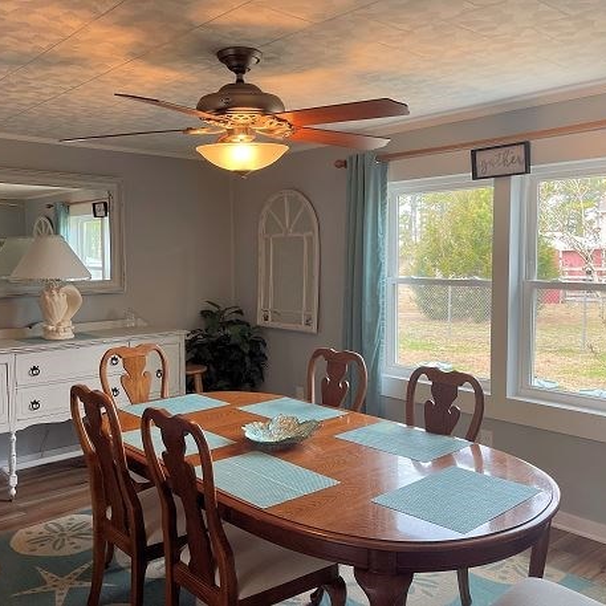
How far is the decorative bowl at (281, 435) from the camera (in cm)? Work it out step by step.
Edges: (245, 439), (320, 421)
Real size: about 29.3 cm
Apparent size = sqrt((320 - 245)^2 + (439 - 421)^2) = 77 px
Focal length: about 640 px
Distance = focal length * real size / apparent size = 640 * 29.3 / 77 = 243.5 cm
